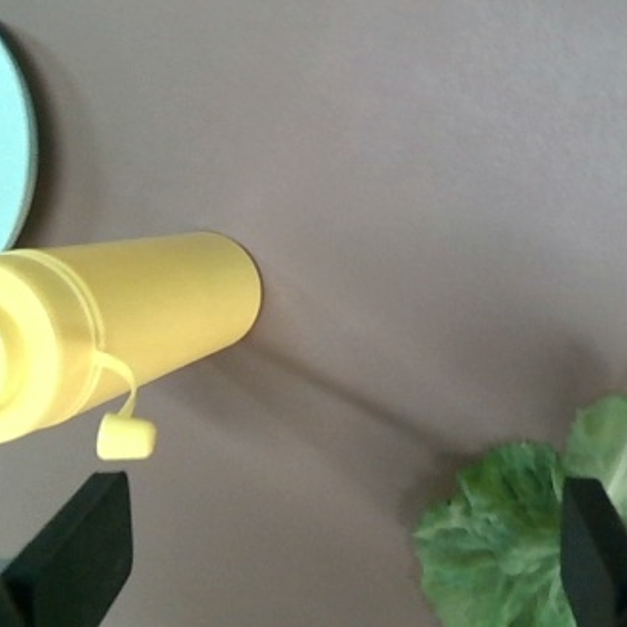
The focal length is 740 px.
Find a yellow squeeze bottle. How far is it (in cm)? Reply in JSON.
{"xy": [19, 339], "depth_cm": 23.3}
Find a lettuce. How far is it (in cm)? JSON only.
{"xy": [487, 546], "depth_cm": 35.0}
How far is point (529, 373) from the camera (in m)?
0.355
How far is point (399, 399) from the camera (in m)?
0.372
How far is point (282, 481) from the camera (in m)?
0.390
